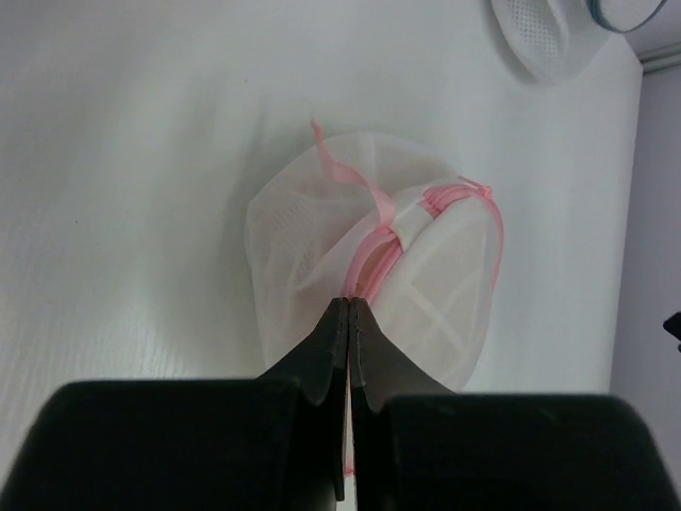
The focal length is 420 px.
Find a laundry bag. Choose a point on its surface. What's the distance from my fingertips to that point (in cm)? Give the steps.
Where the fingertips would meet: pixel (348, 309), depth ≈ 14.9 cm
Laundry bag: pixel (369, 218), depth ≈ 17.2 cm
Forward = object depth − fingertip depth = 17.2 − 14.9 = 2.3 cm
Right of the fingertips ≈ 0.9 cm
Down from the fingertips ≈ -3.5 cm
Total distance = √(forward² + right² + down²) = √(2.3² + 0.9² + (-3.5)²) = 4.3 cm
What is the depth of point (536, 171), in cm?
45.1
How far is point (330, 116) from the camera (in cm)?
27.1
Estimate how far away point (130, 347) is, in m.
0.198
